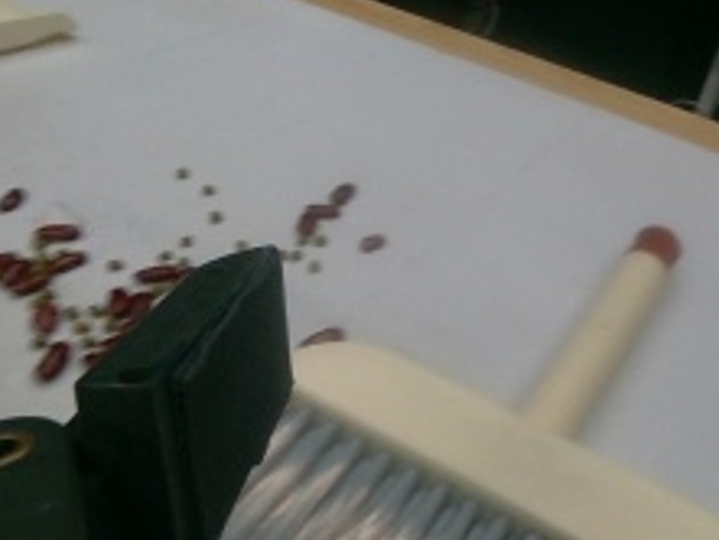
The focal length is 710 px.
What's farther from the viewpoint: the brush at (518, 502) or the surface at (453, 95)? Answer in a sentence.

The surface at (453, 95) is farther.

Is the surface at (424, 53) farther from the camera than the surface at (408, 268), or is it the other way around? Answer in a sentence.

The surface at (424, 53) lies farther out.

Which is closer to where the photo was taken from, the surface at (43, 125) or the surface at (678, 37)? Answer in a sentence.

The closer one is the surface at (43, 125).

distance camera the surface at (714, 37)
Tell me briefly.

Somewhere near 150.6 centimeters.

Please tell me the depth of the surface at (99, 421) as seen from the camera. Answer in a sentence.

It's 6.9 centimeters away.

Tell me the distance between the brush at (518, 502) and the surface at (714, 37). Tell me briefly.

Roughly 161.6 centimeters in a straight line.

